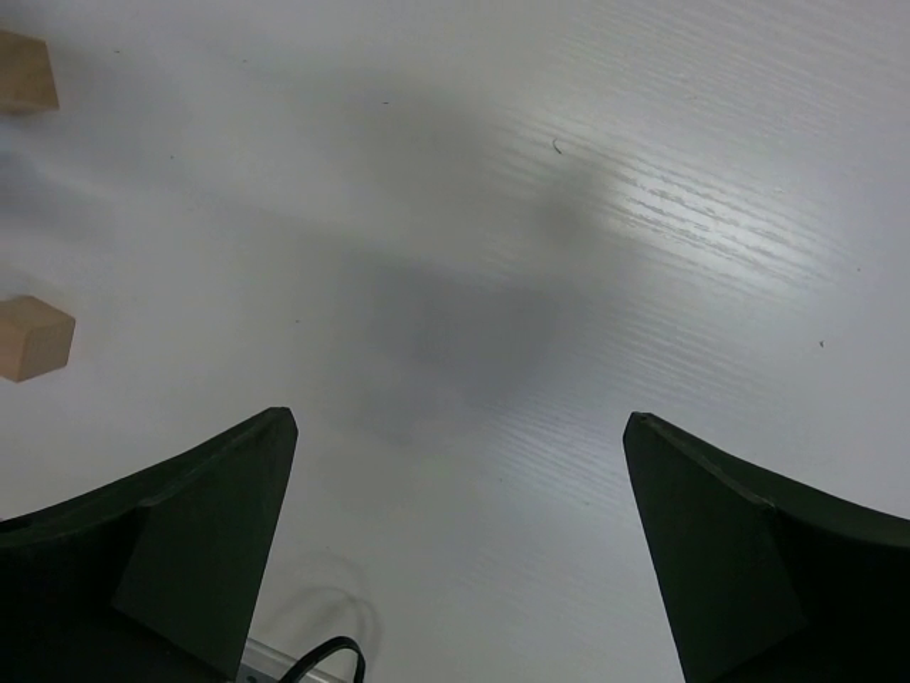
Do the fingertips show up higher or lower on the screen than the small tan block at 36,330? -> Lower.
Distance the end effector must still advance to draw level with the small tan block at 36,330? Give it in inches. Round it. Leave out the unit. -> 4
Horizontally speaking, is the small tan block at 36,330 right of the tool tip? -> Nope.
